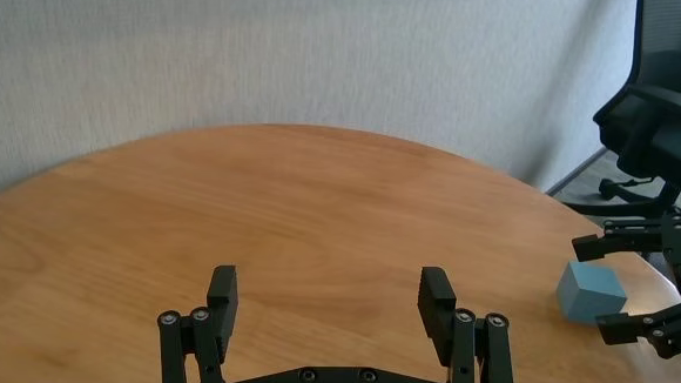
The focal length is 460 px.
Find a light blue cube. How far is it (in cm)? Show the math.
Location: (591, 293)
Edges: (585, 323), (597, 266)
Size in the image = sqrt((597 - 585)^2 + (323 - 266)^2) = 58 px
Actual size ≈ 4.1 cm
Distance = focal length * actual size / size in the image = 460 * 4.1 / 58 = 32.5 cm
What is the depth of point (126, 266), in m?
0.347
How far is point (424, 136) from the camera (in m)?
0.980
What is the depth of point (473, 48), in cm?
97.7
